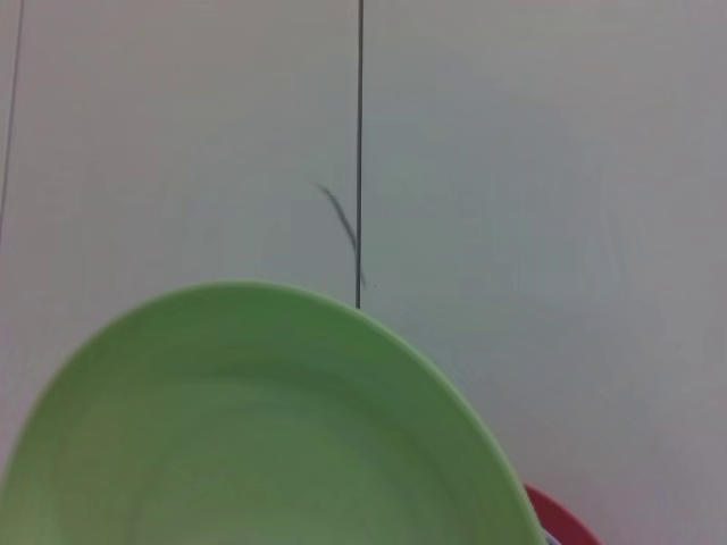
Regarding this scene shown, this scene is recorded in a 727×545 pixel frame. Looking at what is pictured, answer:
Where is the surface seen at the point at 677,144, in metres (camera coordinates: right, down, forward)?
(0.191, -0.081, 0.433)

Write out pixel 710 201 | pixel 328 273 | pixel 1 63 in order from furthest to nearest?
pixel 1 63 → pixel 328 273 → pixel 710 201

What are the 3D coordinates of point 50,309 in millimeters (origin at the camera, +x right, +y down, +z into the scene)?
(-272, 30, 589)

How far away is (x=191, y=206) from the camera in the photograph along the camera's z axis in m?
0.562

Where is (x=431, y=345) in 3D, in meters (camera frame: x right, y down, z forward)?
(0.041, 0.049, 0.472)

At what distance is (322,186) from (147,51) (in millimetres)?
211

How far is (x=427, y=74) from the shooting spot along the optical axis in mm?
501

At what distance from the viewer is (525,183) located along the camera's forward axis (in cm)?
46.5

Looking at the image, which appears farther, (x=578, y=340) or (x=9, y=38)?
(x=9, y=38)

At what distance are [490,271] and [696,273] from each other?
0.125 metres

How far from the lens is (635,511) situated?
41.3cm

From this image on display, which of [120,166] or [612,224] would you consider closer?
[612,224]

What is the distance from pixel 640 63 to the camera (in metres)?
0.449

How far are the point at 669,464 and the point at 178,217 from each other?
40.2 cm

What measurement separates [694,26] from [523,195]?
0.484 feet

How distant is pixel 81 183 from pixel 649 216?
45.8 cm

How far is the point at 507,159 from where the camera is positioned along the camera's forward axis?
0.472 metres

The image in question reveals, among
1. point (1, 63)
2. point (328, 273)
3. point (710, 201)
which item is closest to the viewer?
point (710, 201)

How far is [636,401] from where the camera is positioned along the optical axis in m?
0.422

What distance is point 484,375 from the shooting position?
457 millimetres

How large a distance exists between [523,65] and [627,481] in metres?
0.280

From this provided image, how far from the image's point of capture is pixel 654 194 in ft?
1.427

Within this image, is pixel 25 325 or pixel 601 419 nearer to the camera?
pixel 601 419
